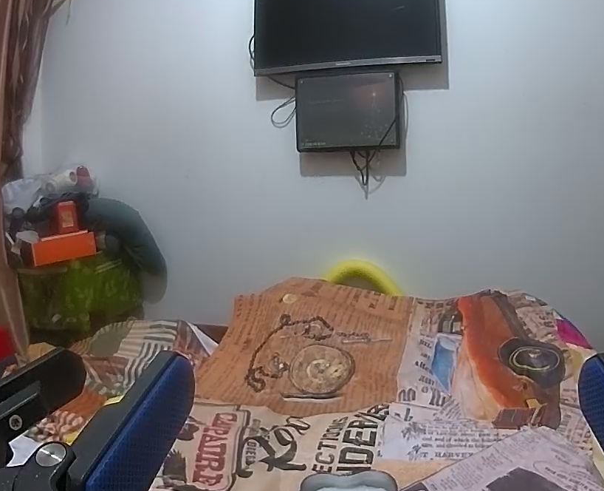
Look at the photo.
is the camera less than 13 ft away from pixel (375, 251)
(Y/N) Y
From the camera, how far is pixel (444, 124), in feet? about 5.1 ft
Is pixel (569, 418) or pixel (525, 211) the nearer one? pixel (569, 418)
